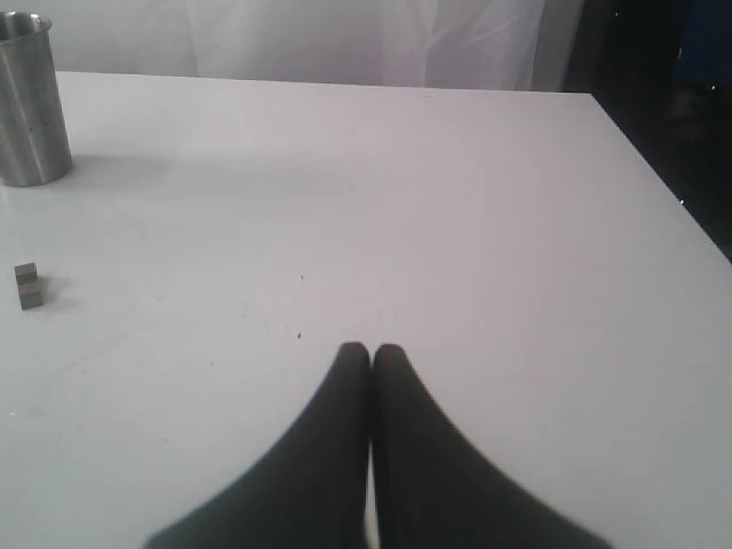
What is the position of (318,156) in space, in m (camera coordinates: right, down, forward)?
(-0.047, -0.095, 0.568)

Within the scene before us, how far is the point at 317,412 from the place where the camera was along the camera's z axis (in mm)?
89

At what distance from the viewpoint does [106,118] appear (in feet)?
2.043

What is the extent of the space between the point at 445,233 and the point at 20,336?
0.307 meters

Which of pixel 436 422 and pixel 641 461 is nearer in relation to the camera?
pixel 436 422

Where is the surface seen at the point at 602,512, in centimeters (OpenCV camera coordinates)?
(11.2, 12.5, 27.0)

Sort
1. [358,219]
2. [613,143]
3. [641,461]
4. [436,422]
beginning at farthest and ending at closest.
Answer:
[613,143] > [358,219] > [641,461] > [436,422]

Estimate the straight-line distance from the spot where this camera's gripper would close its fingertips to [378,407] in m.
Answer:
0.022

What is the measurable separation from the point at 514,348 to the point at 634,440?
83 millimetres

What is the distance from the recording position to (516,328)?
37.1 cm

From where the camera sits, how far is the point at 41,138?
477mm

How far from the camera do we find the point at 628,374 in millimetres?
342

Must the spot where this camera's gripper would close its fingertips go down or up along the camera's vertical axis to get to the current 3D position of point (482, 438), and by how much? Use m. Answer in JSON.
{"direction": "down", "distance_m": 0.067}

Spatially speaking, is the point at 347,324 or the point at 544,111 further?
the point at 544,111

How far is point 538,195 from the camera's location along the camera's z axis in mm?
518

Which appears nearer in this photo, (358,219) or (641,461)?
(641,461)

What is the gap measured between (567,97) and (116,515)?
0.676 m

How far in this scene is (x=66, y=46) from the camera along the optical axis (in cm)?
75.0

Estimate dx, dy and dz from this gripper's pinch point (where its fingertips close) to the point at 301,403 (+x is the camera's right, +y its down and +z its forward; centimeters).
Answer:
(-3.7, 5.2, 19.6)

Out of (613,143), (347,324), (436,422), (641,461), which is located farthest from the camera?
(613,143)

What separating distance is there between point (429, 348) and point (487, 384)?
0.043 m

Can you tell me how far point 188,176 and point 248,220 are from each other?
0.319ft

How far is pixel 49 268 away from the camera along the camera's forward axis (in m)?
0.408

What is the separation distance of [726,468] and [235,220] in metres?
0.369

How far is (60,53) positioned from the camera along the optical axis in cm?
75.5

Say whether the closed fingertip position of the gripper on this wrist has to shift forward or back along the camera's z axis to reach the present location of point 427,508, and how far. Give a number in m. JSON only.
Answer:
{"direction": "back", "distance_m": 0.057}

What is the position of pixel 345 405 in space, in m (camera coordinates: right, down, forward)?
(-0.003, 0.025, 0.090)
